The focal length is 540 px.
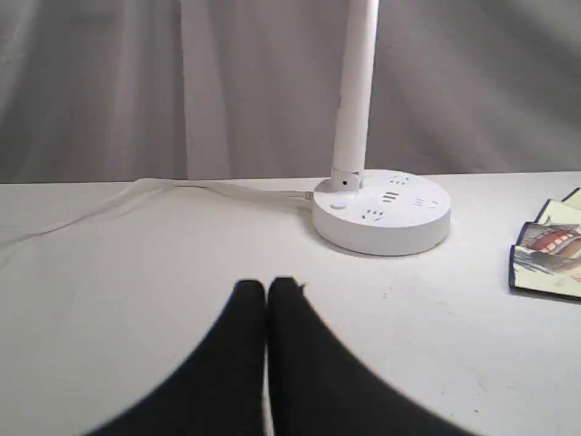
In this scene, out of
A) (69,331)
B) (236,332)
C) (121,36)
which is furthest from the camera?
(121,36)

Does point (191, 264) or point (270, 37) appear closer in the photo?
point (191, 264)

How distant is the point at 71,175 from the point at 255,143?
52.7 centimetres

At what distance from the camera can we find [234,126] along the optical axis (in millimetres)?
1469

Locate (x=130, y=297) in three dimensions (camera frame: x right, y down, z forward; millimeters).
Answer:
(-143, 71, 485)

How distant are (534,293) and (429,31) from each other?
42.94 inches

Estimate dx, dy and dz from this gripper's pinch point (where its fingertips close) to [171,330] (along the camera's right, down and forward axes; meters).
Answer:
(-0.091, 0.069, 0.322)

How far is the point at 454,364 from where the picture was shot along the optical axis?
0.413m

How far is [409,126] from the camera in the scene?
151.2 centimetres

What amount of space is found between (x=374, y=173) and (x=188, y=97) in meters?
0.915

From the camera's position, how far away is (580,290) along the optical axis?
0.485 meters

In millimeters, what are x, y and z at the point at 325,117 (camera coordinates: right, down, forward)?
(95, -268, 1454)

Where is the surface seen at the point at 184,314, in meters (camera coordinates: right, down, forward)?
(-0.090, 0.082, 0.465)

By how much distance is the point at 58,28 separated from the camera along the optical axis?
4.424 ft

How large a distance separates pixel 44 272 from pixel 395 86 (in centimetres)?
114.6

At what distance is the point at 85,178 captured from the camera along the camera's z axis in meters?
1.503

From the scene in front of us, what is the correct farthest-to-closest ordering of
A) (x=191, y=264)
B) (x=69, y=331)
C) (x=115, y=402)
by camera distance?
(x=191, y=264) > (x=69, y=331) > (x=115, y=402)

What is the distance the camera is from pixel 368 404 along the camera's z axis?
0.070 meters

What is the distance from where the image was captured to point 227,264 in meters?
0.532

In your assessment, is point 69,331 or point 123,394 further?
point 69,331

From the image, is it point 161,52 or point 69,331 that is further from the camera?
point 161,52

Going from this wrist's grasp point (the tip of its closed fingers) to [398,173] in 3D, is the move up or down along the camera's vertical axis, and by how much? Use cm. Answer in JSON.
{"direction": "up", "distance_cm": 7.4}

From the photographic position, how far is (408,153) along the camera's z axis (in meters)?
1.541

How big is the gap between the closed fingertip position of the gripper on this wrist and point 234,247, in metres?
0.440

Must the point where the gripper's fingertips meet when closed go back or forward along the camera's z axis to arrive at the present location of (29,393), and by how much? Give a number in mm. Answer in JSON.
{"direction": "forward", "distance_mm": 262}

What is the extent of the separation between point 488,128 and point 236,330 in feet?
5.201

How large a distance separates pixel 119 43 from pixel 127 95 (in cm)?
13.3
